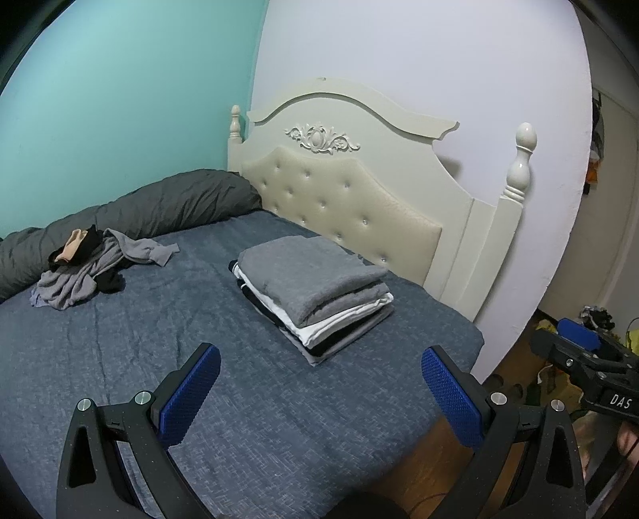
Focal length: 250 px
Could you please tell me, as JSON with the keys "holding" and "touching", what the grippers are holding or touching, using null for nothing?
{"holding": null, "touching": null}

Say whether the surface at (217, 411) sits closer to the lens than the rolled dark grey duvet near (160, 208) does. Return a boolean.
True

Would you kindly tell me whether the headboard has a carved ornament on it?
Yes, it does.

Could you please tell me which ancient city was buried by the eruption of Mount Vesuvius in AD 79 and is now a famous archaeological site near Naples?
The city was Pompeii.

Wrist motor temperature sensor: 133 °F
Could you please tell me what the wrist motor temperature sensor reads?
133 °F

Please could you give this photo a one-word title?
Bedroom

